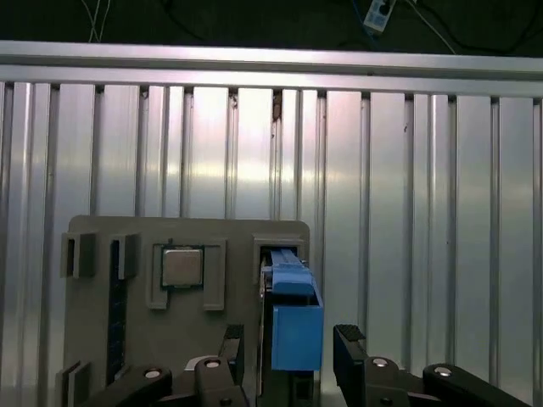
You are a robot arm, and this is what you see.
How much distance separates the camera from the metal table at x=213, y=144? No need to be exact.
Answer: 30 cm.
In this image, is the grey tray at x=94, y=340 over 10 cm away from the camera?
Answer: Yes.
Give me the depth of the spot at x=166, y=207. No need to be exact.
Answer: 30 cm.
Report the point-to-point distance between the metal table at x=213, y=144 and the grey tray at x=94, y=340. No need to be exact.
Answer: 20 cm.
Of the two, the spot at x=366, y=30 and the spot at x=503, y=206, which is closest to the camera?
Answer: The spot at x=503, y=206.
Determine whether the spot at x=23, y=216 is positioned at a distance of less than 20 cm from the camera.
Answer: No.
